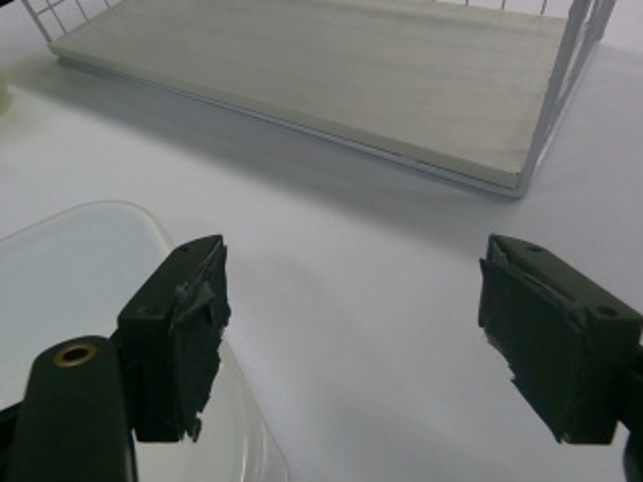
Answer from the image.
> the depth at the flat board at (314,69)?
11.1 in.
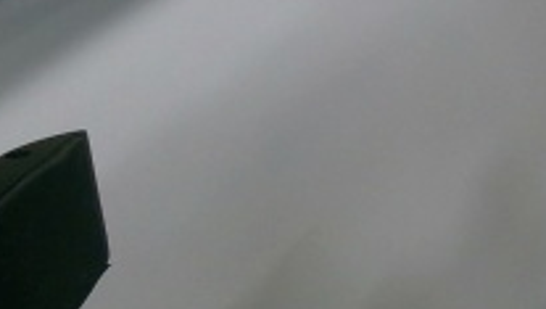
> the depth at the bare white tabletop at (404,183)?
5.7 in.
